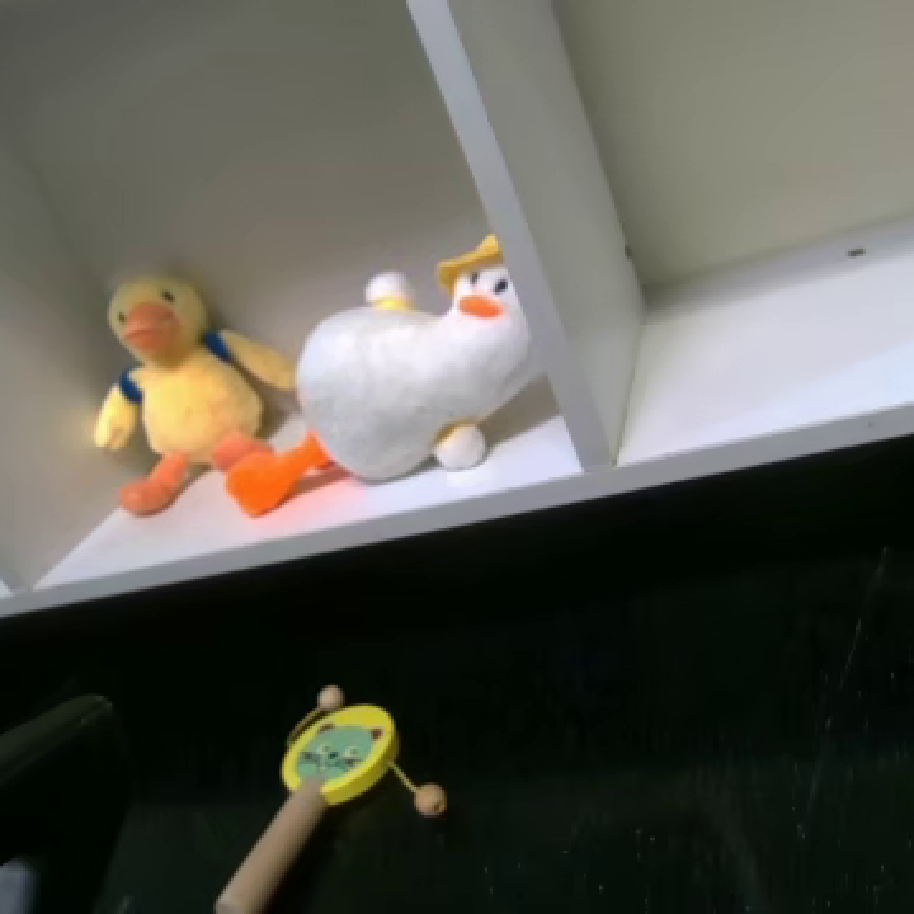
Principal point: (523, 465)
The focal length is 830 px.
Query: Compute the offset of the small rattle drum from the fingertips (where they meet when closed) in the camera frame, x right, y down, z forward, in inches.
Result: [-3.3, 3.7, 10.0]
